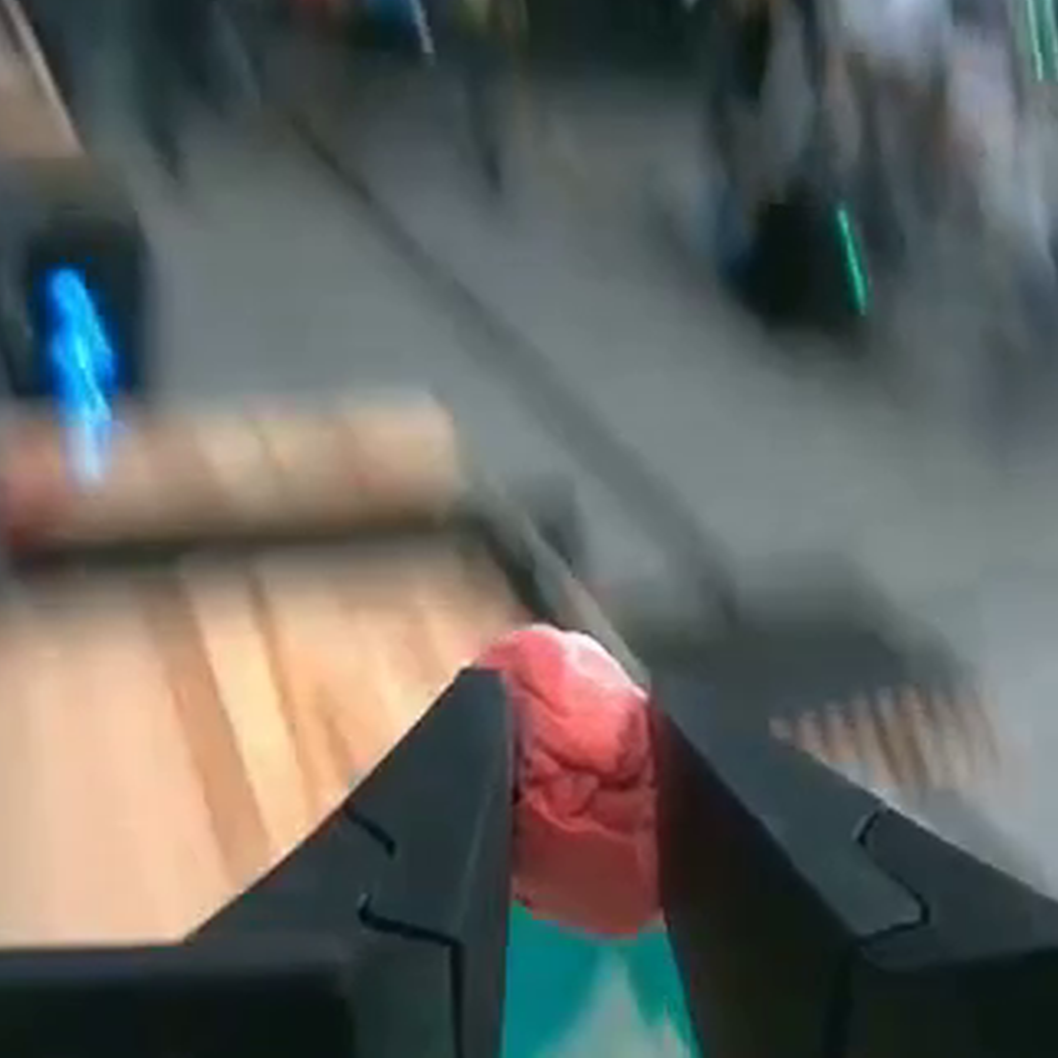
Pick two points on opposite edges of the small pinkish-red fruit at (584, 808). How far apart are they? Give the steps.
Real size ≈ 2.9 cm
Edges: (554, 627), (606, 932)
Size in the image = √((606 − 554)² + (932 − 627)²) = 309 px
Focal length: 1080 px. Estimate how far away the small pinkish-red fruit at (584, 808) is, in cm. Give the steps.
Depth = focal length × real size ÷ size in the image = 1080 × 2.9 ÷ 309 = 10.1 cm
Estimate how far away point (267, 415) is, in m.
2.592
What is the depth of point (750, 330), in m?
3.656
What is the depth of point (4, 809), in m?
0.462
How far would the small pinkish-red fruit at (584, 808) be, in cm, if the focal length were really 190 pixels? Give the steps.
Depth = focal length × real size ÷ size in the image = 190 × 2.9 ÷ 309 = 1.8 cm
